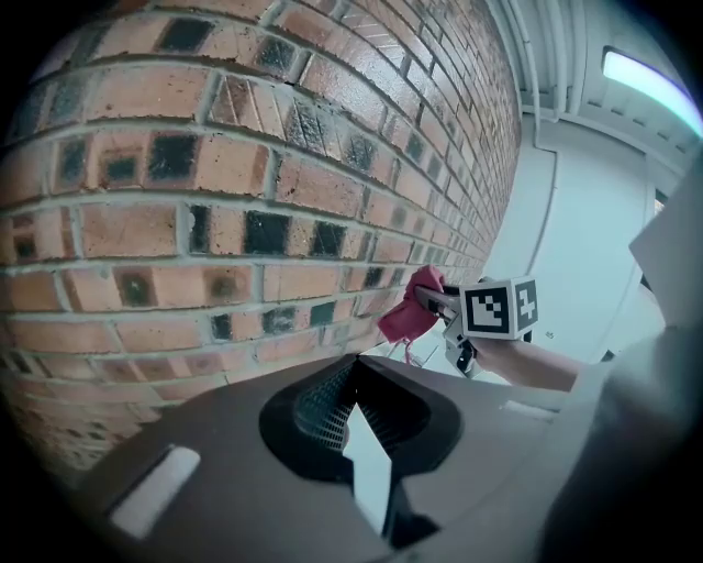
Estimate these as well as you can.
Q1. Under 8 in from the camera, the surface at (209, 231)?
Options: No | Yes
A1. Yes

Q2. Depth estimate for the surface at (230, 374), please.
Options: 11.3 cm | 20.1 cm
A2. 20.1 cm

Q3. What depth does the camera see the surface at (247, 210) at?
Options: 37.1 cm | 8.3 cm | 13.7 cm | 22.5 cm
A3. 13.7 cm

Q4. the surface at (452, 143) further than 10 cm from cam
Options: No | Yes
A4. Yes

